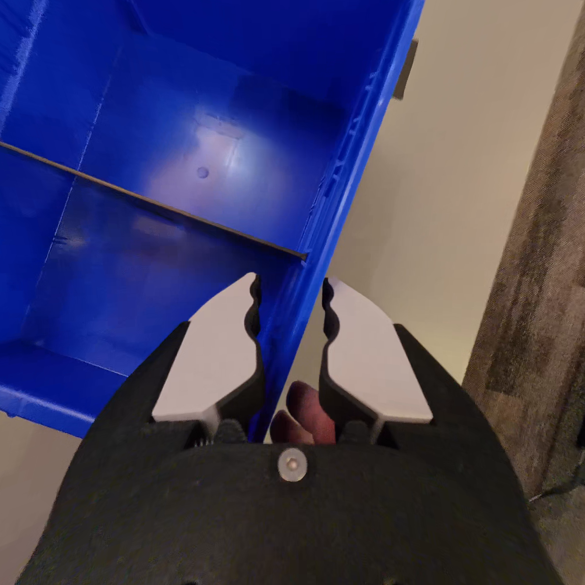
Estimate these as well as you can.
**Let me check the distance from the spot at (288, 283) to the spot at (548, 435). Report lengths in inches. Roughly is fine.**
57 inches

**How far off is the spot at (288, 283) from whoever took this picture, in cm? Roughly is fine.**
17 centimetres

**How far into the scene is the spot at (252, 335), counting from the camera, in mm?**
103 millimetres

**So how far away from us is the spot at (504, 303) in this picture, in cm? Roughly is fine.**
98 centimetres

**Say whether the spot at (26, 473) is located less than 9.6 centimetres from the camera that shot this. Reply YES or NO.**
NO

